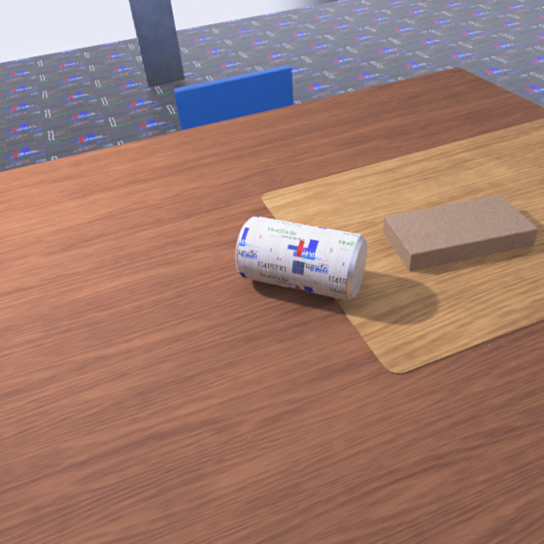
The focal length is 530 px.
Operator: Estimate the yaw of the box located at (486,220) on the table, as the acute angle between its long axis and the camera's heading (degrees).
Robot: 81
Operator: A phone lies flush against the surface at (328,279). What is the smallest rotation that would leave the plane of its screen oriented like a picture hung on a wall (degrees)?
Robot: 12
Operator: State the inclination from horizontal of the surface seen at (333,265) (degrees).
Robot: 53
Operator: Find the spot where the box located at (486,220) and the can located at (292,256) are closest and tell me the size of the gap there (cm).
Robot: 5
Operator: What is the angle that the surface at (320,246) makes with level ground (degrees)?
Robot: 24
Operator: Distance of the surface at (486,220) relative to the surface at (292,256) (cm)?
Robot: 23
